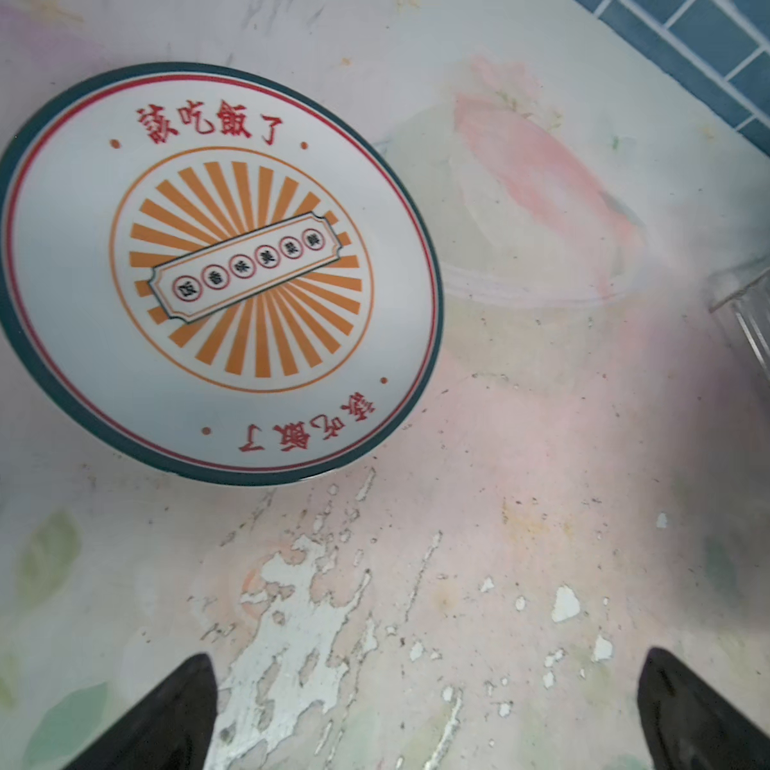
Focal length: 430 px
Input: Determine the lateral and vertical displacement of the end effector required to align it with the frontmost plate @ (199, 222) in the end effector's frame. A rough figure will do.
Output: Left: 10 cm; up: 7 cm.
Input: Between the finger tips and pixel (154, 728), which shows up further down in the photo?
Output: Pixel (154, 728).
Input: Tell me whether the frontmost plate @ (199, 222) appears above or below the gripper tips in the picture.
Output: Above.
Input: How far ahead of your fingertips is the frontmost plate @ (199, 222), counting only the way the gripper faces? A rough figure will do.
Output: About 15 cm.
